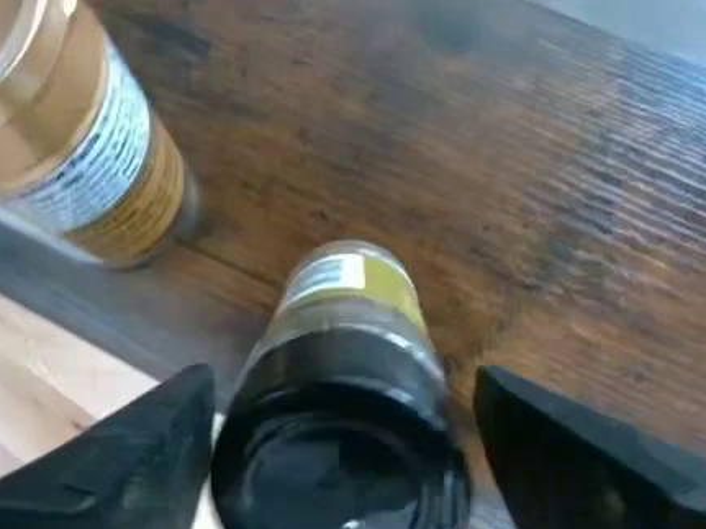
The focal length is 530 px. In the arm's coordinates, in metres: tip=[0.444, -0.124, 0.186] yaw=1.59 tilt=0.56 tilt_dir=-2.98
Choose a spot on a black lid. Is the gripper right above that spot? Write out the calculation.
Black lid: pixel (339, 474)
Where the gripper would land: (349, 385)
Offset right in the image ≈ -0.002 m
Offset up in the image ≈ -0.014 m
Image right, in the arm's axes = (cos(yaw), sin(yaw)) = (cos(1.59), sin(1.59)) = (-0.019, 1.000)
Image up, in the arm's axes = (-sin(yaw), cos(yaw)) = (-1.000, -0.019)
Move = offset right × image right + offset up × image up = -0.002 × (-0.019, 1.000) + (-0.014) × (-1.000, -0.019) = (0.014, -0.002) m
Goal = tip + move = (0.444, -0.124) + (0.014, -0.002) = (0.458, -0.126) m
Length of the move = √(0.014² + (-0.002)²) = 0.014 m
Lined up (within 0.02 m)? 0.014 < 0.02, so yes
